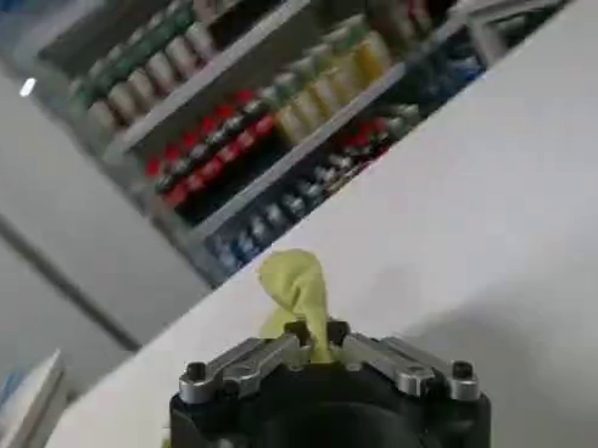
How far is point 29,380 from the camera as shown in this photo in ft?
2.984

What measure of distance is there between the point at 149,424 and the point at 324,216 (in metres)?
0.343

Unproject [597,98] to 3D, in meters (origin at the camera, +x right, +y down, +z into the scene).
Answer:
(0.295, -0.124, 0.400)

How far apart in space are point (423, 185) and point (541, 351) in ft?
0.884

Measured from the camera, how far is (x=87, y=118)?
46.85 inches

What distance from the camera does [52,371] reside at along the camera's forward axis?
0.860 meters

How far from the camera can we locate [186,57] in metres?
1.201

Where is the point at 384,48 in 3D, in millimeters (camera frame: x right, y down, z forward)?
(277, -572, 1315)

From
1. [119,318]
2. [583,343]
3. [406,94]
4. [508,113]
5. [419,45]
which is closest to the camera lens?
[583,343]

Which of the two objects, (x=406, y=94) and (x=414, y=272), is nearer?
(x=414, y=272)

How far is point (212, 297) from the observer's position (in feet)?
1.989

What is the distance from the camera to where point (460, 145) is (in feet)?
1.640

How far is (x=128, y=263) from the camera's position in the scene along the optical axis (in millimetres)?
1861

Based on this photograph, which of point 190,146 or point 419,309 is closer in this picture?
point 419,309

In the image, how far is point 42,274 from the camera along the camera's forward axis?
1781 mm

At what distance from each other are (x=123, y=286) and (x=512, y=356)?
1913 mm

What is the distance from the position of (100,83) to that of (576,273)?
1273 millimetres

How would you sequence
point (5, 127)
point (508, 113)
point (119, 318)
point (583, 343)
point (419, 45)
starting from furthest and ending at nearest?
1. point (119, 318)
2. point (5, 127)
3. point (419, 45)
4. point (508, 113)
5. point (583, 343)

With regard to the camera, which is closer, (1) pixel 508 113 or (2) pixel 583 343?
(2) pixel 583 343

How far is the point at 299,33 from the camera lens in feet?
5.060

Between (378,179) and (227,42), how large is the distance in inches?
35.82

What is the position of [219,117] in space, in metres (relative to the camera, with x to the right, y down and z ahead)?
(-0.250, -0.336, 1.268)

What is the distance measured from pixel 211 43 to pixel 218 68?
0.075 meters
